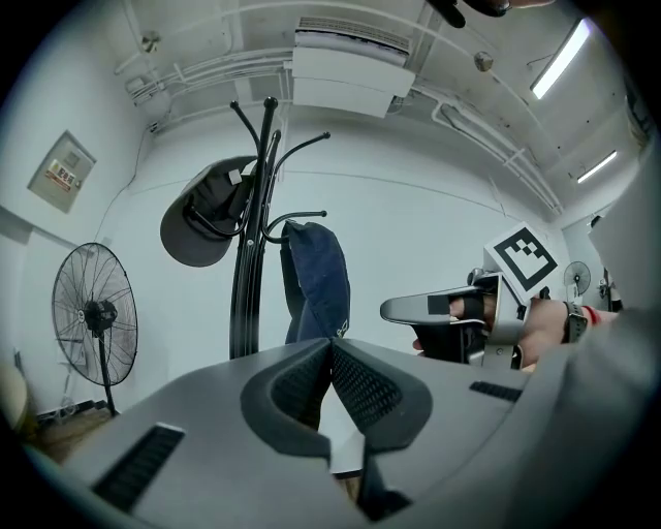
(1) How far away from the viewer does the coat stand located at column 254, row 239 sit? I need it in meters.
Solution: Roughly 0.284 m
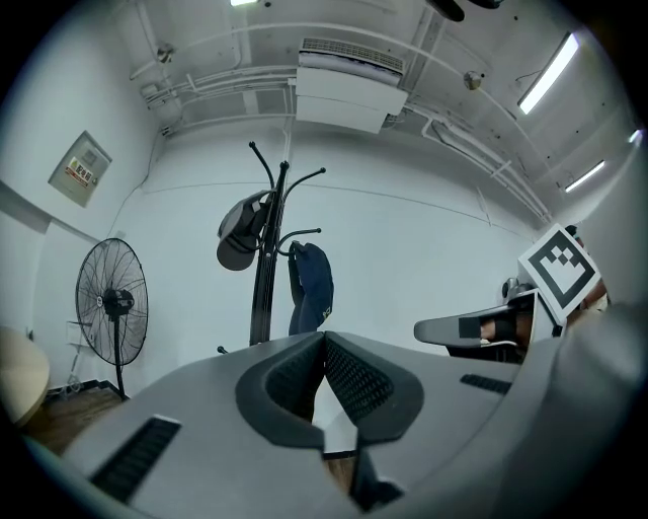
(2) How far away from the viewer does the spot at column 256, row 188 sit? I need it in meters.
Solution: Roughly 1.168 m
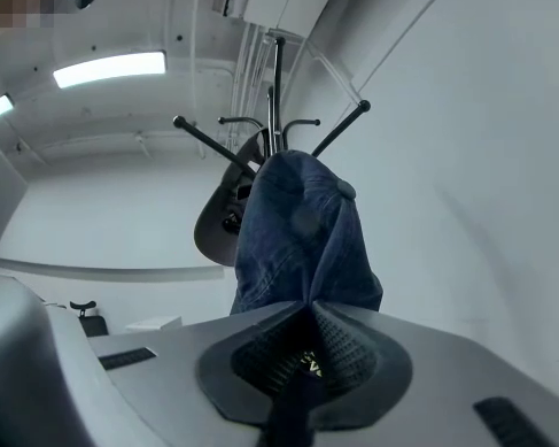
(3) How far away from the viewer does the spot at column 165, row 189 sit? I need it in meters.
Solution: Roughly 2.215 m
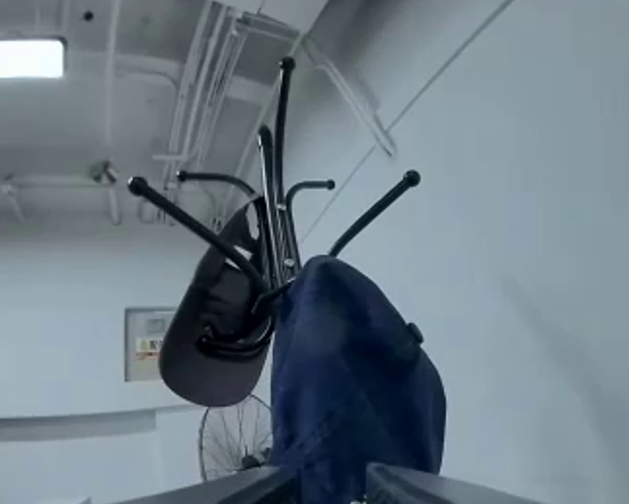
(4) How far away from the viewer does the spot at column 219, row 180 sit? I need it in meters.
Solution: Roughly 0.521 m
